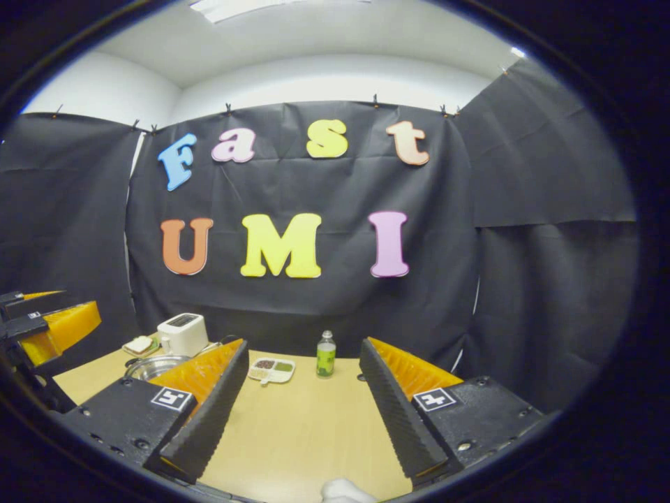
Q1. point (339, 244) further from lens than the green bottle near (326, 355)
Return a boolean.
A1. True

Q2. point (129, 177) further from lens than the white toaster near (183, 334)
Return a boolean.
A2. True

Q3. point (291, 423) further from lens than point (362, 162)
Return a boolean.
A3. False

Q4. point (152, 238) further from lens than point (289, 386)
Return a boolean.
A4. True

Q5. Does point (181, 123) sit beyond the 0.6 m mark from the camera? Return a boolean.
A5. True

